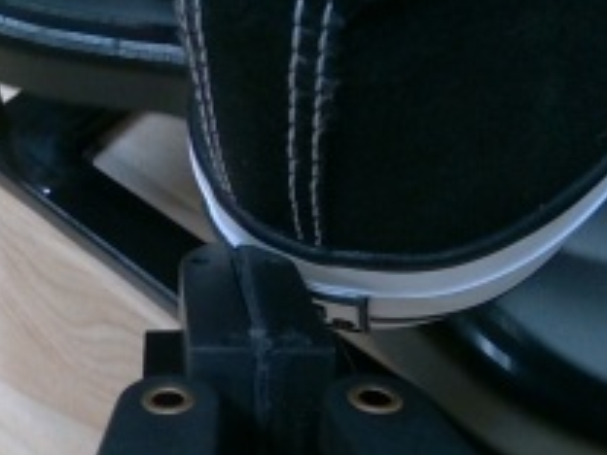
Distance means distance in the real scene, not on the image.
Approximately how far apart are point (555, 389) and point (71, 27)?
147mm

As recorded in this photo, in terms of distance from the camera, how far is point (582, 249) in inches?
5.95

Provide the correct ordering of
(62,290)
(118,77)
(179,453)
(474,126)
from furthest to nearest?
(62,290)
(118,77)
(474,126)
(179,453)

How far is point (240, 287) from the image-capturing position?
0.091m

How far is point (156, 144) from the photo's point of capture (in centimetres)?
28.4

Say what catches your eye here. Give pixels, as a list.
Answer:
- black sneaker (445, 74)

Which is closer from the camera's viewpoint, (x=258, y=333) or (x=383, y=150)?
(x=258, y=333)

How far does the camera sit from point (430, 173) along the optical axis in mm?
107

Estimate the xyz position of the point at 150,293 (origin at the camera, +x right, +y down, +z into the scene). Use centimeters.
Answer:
(-5.9, 2.5, 23.7)

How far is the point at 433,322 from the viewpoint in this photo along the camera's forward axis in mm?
138

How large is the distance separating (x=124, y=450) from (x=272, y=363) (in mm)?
23

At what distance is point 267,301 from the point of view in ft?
0.284

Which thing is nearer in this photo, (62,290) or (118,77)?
(118,77)

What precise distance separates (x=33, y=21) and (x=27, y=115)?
11.0 cm

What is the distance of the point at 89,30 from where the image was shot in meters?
0.167

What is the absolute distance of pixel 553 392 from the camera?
13.6 cm

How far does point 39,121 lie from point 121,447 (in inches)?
9.50

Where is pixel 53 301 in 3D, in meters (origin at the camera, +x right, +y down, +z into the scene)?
(-0.097, 0.029, 0.233)
